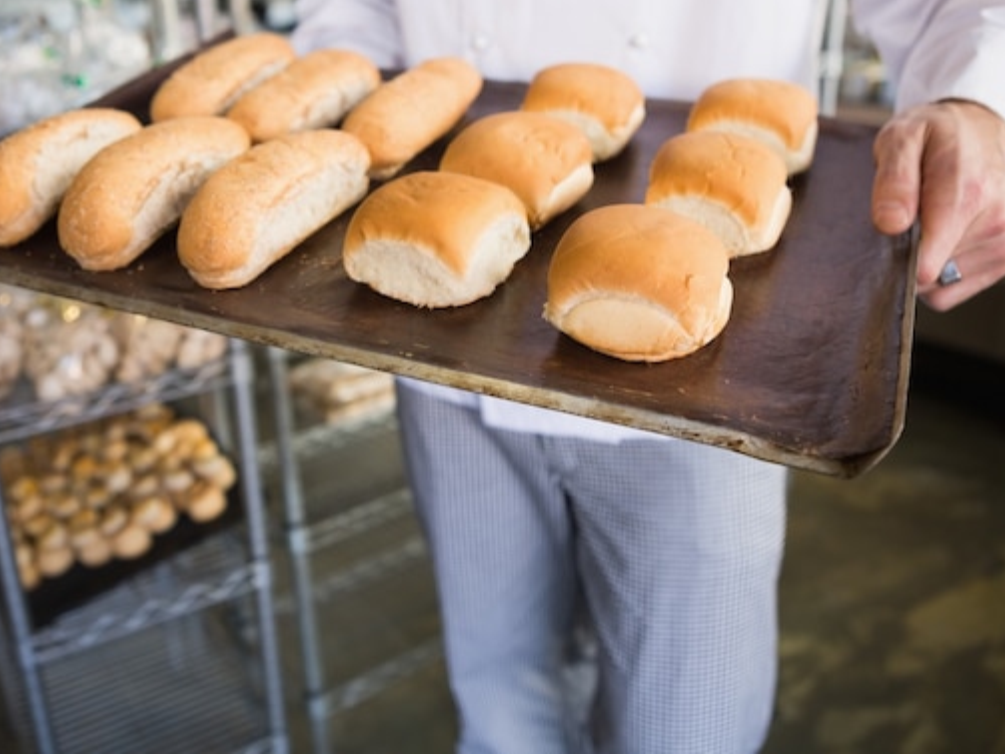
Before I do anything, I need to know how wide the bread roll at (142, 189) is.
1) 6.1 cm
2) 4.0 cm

1)

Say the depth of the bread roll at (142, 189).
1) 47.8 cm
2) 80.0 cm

2)

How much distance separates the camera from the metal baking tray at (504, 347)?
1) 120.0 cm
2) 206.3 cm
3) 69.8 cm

3)

